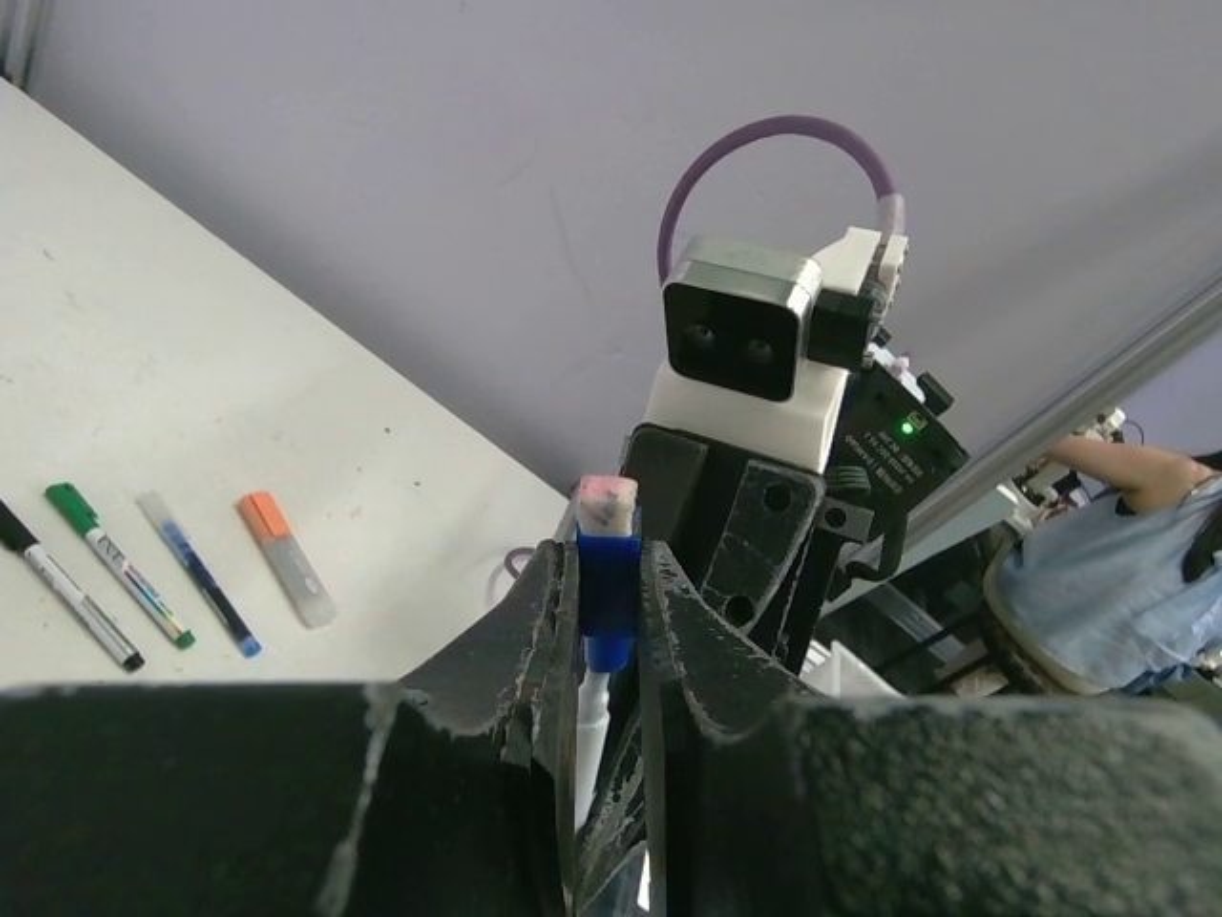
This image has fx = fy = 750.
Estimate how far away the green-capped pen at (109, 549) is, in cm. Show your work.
Actual span ≈ 13.9 cm
Endpoints: (56, 486), (190, 645)
Span in pixels = √((190 - 56)² + (645 - 486)²) = 208 px
Depth = focal length × actual span / span in pixels = 750 × 13.9 / 208 = 50.1 cm
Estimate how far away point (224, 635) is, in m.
0.501
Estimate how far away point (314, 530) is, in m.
0.600
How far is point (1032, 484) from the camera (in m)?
2.033
